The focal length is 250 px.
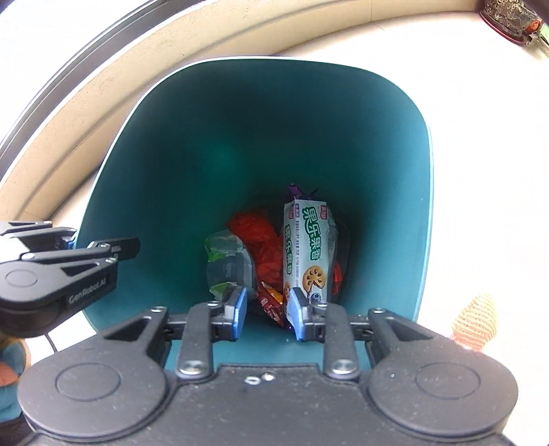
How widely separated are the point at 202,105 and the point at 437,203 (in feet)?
1.358

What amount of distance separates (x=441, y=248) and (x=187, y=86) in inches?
17.25

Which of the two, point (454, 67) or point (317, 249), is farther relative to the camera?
point (454, 67)

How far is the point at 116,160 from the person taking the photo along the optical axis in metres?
0.181

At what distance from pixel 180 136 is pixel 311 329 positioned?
0.742 ft

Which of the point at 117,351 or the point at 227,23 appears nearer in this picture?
the point at 117,351

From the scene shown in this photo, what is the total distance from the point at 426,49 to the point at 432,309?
29.39 inches

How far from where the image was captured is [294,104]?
0.212 meters

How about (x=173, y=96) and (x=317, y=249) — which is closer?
(x=173, y=96)

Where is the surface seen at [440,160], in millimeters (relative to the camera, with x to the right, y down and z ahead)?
(337, -151, 413)

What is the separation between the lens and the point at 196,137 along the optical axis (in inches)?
9.87

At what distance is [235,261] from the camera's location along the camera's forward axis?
354 mm

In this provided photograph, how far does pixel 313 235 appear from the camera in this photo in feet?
1.105

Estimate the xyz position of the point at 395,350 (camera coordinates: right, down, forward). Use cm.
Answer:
(3.5, 3.3, 6.1)

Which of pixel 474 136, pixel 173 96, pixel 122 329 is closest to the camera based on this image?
pixel 122 329

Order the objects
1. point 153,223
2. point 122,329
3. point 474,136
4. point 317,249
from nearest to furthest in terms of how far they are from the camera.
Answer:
point 122,329 < point 153,223 < point 317,249 < point 474,136

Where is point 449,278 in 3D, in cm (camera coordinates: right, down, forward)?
(30.0, 7.4, 35.1)

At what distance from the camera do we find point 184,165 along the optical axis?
10.46 inches

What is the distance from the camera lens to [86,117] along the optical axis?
44.5 centimetres

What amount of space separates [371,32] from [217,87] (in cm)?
71.6

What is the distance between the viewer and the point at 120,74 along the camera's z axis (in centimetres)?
42.0

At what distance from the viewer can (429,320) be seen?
0.340m

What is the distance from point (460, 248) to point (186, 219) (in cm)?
45.0
